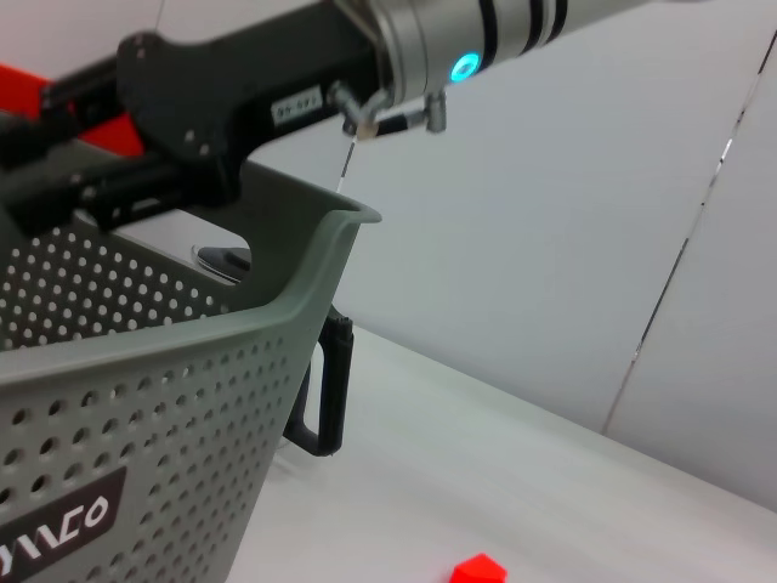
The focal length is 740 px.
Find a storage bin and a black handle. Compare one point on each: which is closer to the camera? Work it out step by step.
Storage bin: pixel (159, 414), depth ≈ 22.0 cm
Black handle: pixel (330, 394), depth ≈ 47.0 cm
Compare the depths: 22.0 < 47.0
Closer to the camera: storage bin
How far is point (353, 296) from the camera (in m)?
0.909
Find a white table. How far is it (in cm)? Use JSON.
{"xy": [522, 487], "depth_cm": 59.9}
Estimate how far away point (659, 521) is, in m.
0.630
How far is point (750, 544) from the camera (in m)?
0.650
